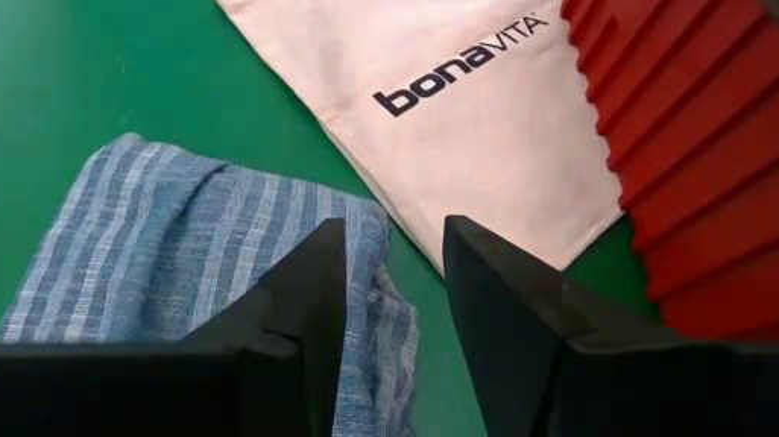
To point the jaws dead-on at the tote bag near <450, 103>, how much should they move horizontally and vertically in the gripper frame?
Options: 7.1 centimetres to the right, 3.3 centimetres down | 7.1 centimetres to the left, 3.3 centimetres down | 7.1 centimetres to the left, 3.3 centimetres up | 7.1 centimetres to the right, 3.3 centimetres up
7.1 centimetres to the right, 3.3 centimetres down
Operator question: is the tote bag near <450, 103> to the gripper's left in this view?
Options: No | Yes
No
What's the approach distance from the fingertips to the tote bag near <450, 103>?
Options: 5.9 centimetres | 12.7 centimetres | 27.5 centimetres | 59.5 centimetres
27.5 centimetres
